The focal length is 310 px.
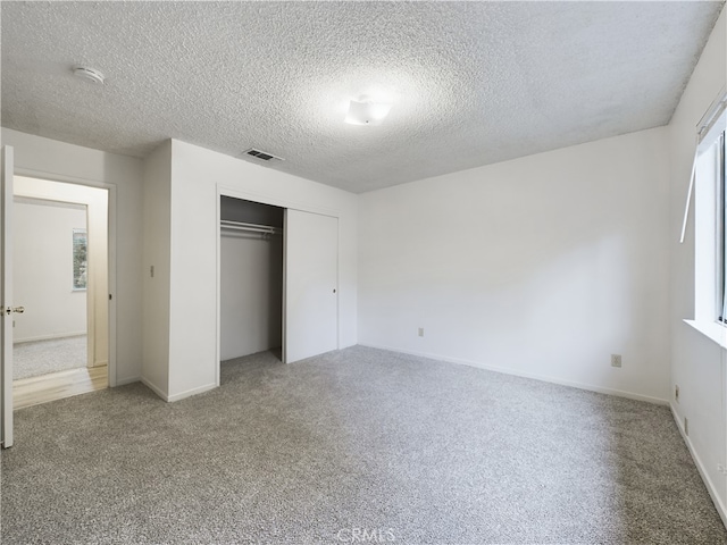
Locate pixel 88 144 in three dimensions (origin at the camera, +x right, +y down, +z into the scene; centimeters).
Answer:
(-258, -120, 289)

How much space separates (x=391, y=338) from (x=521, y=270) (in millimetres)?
1955

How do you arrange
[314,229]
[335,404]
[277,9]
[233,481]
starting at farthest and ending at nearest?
[314,229] → [335,404] → [233,481] → [277,9]

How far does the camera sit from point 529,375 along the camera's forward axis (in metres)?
3.28

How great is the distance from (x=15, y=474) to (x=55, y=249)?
472 cm

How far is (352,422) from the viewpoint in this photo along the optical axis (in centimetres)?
233

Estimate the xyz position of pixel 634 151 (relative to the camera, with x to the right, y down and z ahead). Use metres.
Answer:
(2.40, -1.07, 2.74)

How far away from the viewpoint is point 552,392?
2900 millimetres

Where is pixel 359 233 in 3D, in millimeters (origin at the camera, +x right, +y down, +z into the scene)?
(-62, -611, 4824)

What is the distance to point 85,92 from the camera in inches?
80.6

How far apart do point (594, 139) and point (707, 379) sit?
2.19 meters

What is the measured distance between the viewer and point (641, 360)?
272cm

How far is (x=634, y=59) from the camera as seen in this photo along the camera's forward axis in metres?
1.77

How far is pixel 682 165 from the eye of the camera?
2.24 metres

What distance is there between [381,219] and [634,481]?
3663mm

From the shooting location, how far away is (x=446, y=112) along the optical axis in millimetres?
2350

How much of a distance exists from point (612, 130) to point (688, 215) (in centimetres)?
105

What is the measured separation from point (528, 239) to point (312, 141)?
2432 mm

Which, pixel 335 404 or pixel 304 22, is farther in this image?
pixel 335 404

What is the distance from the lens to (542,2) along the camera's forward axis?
139 centimetres

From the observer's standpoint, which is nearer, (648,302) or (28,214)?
(648,302)

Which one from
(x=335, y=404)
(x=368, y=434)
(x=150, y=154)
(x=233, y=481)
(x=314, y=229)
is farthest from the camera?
(x=314, y=229)

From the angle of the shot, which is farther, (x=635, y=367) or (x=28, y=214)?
(x=28, y=214)
